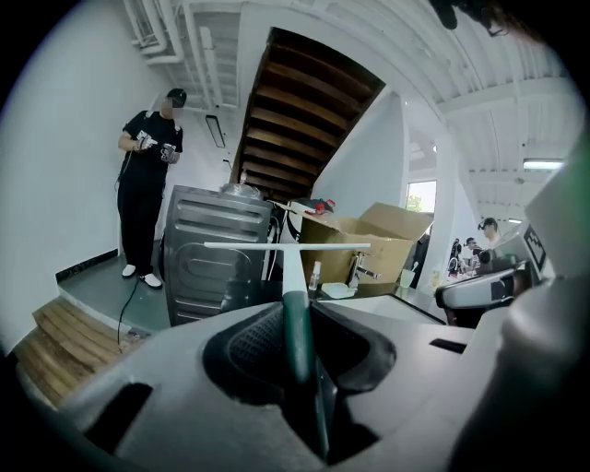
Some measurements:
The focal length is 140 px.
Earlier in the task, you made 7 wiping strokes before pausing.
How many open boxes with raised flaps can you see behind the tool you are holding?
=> One box
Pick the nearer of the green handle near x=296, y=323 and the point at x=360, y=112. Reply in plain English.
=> Looks like the green handle near x=296, y=323.
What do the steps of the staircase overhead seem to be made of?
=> The steps seem to be made of wood.
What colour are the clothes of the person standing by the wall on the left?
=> The person's clothes are black.
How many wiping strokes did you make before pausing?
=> You made 7 wiping strokes before pausing.
